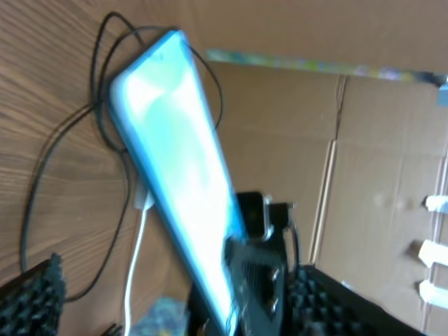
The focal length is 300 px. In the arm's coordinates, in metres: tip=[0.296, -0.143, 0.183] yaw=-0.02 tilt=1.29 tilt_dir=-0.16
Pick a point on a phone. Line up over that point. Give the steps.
Phone: at (196, 203)
Going straight down, the gripper lands: left of the image
Gap right in the image ≈ 0.049 m
Gap up in the image ≈ -0.012 m
Image right, in the arm's axes = (cos(yaw), sin(yaw)) = (cos(-0.02), sin(-0.02)) = (1.000, -0.020)
Image up, in the arm's axes = (-sin(yaw), cos(yaw)) = (0.020, 1.000)
Move = gap right * image right + gap up * image up = 0.049 * (1.000, -0.020) + (-0.012) * (0.020, 1.000) = (0.049, -0.013) m
Target = tip + move = (0.296, -0.143) + (0.049, -0.013) = (0.345, -0.156) m
Distance to move = sqrt(0.049^2 + (-0.013)^2) = 0.051 m
Lined up before moving (within 0.02 m)? 0.051 >= 0.02, so no
